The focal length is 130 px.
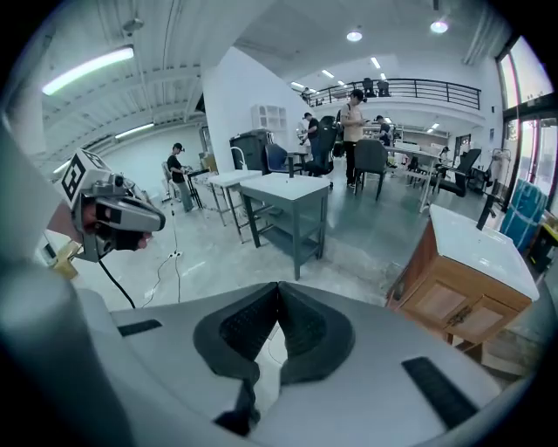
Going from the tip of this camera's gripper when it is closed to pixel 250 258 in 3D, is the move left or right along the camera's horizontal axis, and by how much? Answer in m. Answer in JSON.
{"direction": "left", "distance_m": 0.312}

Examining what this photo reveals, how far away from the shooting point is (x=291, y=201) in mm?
722

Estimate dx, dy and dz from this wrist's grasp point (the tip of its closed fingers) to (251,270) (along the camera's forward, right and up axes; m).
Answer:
(1.138, -0.275, -0.441)

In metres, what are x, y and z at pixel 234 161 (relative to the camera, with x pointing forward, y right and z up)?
(2.041, -0.752, 0.965)

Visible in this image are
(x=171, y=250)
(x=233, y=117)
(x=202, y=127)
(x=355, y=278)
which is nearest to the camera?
(x=355, y=278)

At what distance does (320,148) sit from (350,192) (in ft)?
2.655

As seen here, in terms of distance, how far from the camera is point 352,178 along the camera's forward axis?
6.719 feet

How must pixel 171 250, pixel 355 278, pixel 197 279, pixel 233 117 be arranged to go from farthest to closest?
1. pixel 233 117
2. pixel 171 250
3. pixel 197 279
4. pixel 355 278

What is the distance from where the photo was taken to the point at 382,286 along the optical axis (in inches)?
33.57

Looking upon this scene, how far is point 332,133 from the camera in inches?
61.76

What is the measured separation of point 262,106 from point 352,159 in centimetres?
245.4

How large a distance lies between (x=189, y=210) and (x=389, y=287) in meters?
3.810

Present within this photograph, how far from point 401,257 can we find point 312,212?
3.180 feet

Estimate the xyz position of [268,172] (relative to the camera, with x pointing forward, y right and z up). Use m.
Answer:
(1.998, -0.189, 0.743)

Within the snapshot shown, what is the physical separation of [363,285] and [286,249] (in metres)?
0.742

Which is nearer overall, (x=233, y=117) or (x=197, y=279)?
(x=197, y=279)

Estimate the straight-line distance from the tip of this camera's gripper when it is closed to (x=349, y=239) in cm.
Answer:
109.7

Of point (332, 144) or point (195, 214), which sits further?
point (195, 214)

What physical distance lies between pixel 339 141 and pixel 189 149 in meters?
4.855

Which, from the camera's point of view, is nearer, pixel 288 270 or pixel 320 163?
pixel 288 270

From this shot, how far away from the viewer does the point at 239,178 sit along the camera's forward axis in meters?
1.334

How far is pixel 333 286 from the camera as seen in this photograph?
986 mm

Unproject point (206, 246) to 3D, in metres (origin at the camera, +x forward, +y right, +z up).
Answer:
(1.636, -0.998, -0.359)

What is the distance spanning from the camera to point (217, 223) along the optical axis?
218.3cm

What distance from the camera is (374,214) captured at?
51.36 inches

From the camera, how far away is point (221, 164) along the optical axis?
2.066m

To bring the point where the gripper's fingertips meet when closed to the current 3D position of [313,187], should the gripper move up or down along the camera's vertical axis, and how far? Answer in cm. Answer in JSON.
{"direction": "up", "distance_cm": 26.3}
